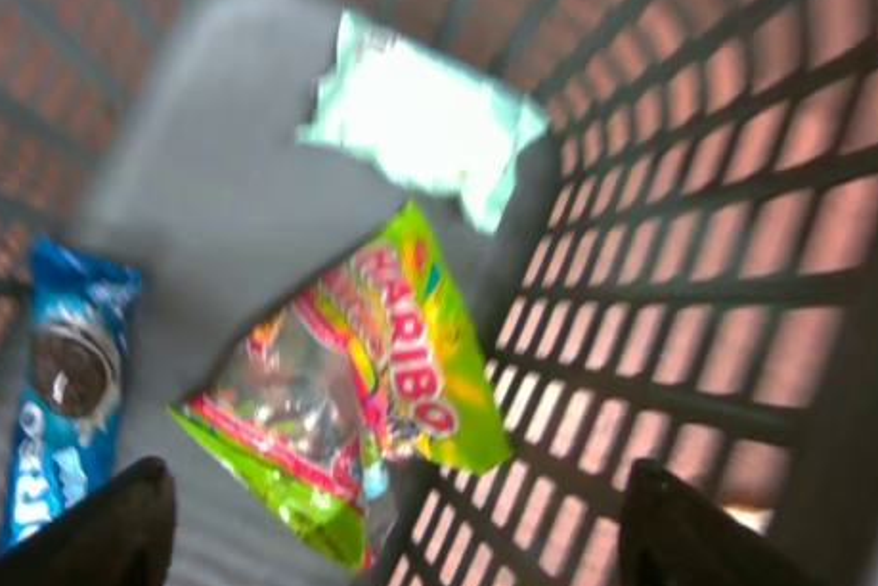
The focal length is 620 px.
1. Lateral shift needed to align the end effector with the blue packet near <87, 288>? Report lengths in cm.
Estimate: 14.7 cm to the left.
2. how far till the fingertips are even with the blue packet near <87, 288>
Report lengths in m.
0.196 m in the pointing direction.
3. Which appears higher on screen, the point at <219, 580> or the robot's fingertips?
The robot's fingertips are higher in the picture.
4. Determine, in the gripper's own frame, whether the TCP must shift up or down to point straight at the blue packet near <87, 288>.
Go down.
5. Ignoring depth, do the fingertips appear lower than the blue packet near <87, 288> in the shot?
Yes.
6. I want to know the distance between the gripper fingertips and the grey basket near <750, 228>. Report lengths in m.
Roughly 0.150 m.
